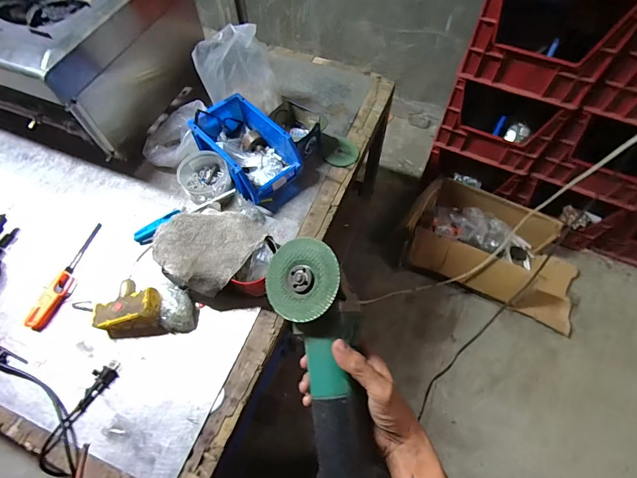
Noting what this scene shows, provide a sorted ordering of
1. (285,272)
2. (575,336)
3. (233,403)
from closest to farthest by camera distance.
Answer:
(285,272) → (233,403) → (575,336)

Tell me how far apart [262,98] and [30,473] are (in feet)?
4.853

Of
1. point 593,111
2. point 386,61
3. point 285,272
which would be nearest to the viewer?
point 285,272

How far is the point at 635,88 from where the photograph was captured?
3.168ft

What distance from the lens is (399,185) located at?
1733 mm

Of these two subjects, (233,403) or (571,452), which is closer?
(233,403)

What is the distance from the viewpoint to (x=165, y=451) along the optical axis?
0.618 meters

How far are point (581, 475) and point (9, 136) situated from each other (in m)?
2.021

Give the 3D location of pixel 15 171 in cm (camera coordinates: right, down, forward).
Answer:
(-77.5, -17.3, 90.9)

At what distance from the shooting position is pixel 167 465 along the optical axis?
2.001ft

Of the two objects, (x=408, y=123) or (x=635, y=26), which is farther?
(x=408, y=123)

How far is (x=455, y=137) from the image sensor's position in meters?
1.377

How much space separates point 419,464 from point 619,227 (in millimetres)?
1481

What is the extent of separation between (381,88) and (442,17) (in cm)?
76.6

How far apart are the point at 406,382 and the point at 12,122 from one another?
4.780 ft

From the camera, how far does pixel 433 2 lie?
149.2 cm

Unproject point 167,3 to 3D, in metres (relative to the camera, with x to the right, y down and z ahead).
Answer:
(-0.370, -0.577, 0.872)

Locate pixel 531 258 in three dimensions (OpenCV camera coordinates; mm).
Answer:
(904, 82, 1510)

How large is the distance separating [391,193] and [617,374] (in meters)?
1.097

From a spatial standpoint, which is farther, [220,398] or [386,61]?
[386,61]

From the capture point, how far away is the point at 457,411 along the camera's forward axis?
4.235 ft

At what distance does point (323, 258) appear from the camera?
377 millimetres

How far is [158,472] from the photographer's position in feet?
1.979
